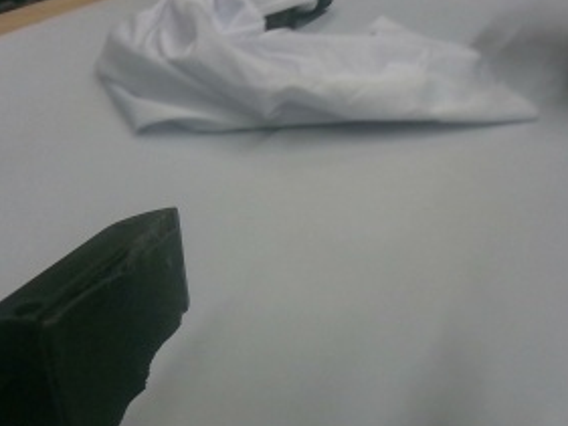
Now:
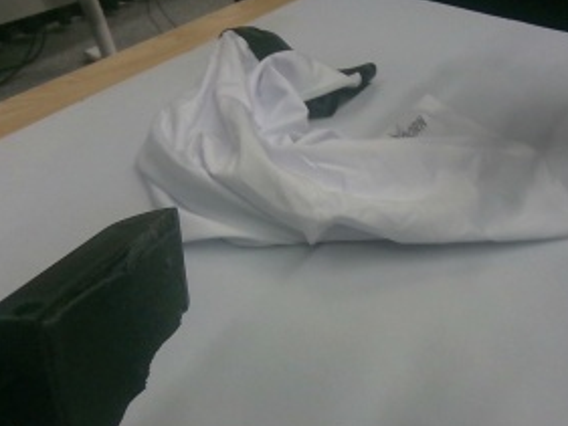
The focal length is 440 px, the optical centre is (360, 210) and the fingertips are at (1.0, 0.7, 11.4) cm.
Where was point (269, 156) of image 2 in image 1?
[225, 40]
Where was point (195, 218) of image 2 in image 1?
[151, 104]
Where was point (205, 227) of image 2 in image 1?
[160, 111]
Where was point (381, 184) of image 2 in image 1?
[333, 71]
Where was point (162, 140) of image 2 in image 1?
[121, 40]
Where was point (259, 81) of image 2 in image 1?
out of view
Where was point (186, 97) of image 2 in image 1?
[144, 9]
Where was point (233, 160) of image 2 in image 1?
[190, 45]
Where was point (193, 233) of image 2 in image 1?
[151, 117]
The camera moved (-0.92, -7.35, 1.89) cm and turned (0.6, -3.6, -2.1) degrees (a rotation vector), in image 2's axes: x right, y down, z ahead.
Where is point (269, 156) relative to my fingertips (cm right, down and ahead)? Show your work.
Match in image 1: (225, 40)
Lens distortion: small
Corrected for the turn = (225, 40) rotated by (-0.6, 3.6, 2.1) degrees = (261, 44)
Shift in y = 44 - 156 = -112 px
Pixels from centre = 44 - 210 = -166 px
Depth = (focal length * move down - pixels from centre * move ahead) / shift = (440 * (-7.35) - (-166) * 1.89) / (-112) = (-3234 - (-313.74)) / (-112) = -2920.26 / (-112) = 26.1 cm
Right of the camera = (x - centre x) * depth / focal length = (269 - 360) * 26.1 / 440 = -5.4 cm
Down from the camera = (y - centre y) * depth / focal length = (156 - 210) * 26.1 / 440 = -3.2 cm
From the fingertips = (right, down, depth) - fingertips = (-5.4, -3.2, 26.1) - (1.0, 0.7, 11.4) = (-6.4, -3.9, 14.7) cm
Would closing now pinch that exact spot? no
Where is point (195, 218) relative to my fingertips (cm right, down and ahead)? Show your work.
Match in image 1: (151, 104)
Lens distortion: small
Corrected for the turn = (151, 104) rotated by (-0.6, 3.6, 2.1) degrees = (188, 105)
Shift in y = 105 - 218 = -113 px
Pixels from centre = 105 - 210 = -105 px
Depth = (focal length * move down - pixels from centre * move ahead) / shift = (440 * (-7.35) - (-105) * 1.89) / (-113) = (-3234 - (-198.45)) / (-113) = -3035.55 / (-113) = 26.9 cm
Right of the camera = (x - centre x) * depth / focal length = (195 - 360) * 26.9 / 440 = -10.1 cm
Down from the camera = (y - centre y) * depth / focal length = (218 - 210) * 26.9 / 440 = 0.5 cm
From the fingertips = (right, down, depth) - fingertips = (-10.1, 0.5, 26.9) - (1.0, 0.7, 11.4) = (-11.1, -0.2, 15.5) cm
Would closing now pinch that exact spot? no
